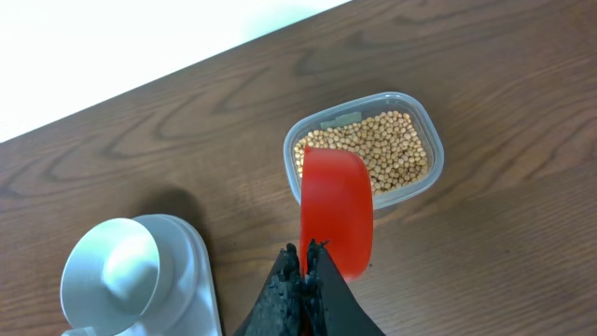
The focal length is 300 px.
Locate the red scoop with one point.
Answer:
[337,210]

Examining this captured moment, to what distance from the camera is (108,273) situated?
1.195 feet

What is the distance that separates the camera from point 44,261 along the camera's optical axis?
0.435 m

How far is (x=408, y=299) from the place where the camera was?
0.329 m

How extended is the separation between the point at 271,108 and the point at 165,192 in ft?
0.640

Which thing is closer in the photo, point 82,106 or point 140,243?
point 140,243

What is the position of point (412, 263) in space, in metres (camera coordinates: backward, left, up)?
(-0.340, -0.132, -0.110)

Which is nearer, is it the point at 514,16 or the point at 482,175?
the point at 482,175

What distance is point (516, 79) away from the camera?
0.397 metres

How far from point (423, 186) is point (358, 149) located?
8.0 centimetres

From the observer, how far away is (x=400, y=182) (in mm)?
323

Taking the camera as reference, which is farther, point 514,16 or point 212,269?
point 514,16

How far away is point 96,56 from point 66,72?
0.178 ft

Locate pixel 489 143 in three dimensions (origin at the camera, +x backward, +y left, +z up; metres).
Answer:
(-0.373, -0.240, 0.029)

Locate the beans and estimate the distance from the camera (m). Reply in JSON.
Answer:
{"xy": [392, 153], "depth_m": 0.338}

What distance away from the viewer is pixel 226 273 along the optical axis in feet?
1.231

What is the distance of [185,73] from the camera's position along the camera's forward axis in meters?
0.502

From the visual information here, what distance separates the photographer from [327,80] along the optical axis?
44.5cm

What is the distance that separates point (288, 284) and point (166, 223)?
1.094 feet
